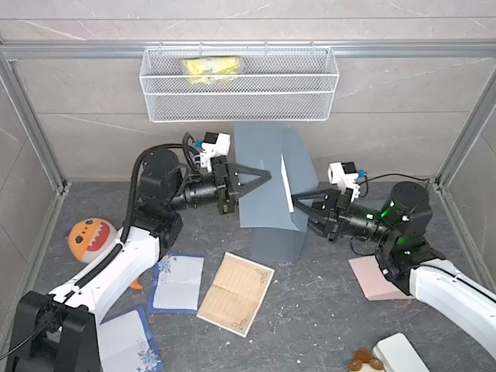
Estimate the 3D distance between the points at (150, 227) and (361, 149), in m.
0.771
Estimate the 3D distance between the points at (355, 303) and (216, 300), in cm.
33.7
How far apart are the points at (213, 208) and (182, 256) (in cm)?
34.4
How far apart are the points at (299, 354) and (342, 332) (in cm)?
11.8
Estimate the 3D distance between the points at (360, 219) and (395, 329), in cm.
38.7
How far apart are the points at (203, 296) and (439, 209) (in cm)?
73.3
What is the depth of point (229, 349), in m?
0.900
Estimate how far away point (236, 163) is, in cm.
73.7
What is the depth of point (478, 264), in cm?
110.5
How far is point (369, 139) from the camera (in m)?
1.140
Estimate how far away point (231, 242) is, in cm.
109.1
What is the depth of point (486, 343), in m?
0.505
